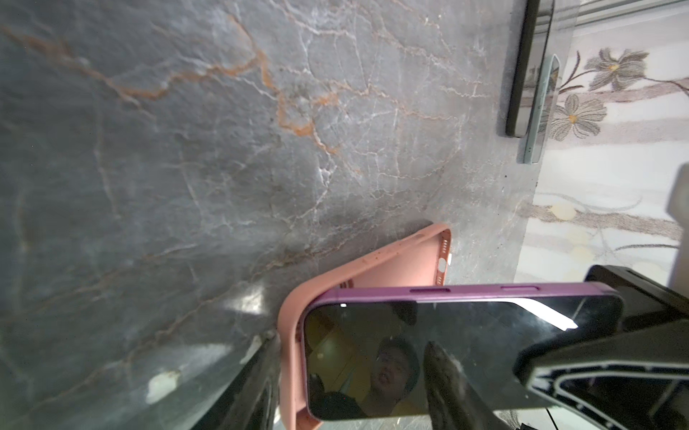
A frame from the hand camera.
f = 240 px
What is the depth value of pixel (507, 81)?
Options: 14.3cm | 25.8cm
25.8cm
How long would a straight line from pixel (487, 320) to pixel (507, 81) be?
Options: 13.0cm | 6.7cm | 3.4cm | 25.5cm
25.5cm
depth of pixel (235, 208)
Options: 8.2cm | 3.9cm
8.2cm
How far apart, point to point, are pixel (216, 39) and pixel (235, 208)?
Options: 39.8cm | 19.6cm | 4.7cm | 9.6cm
4.7cm
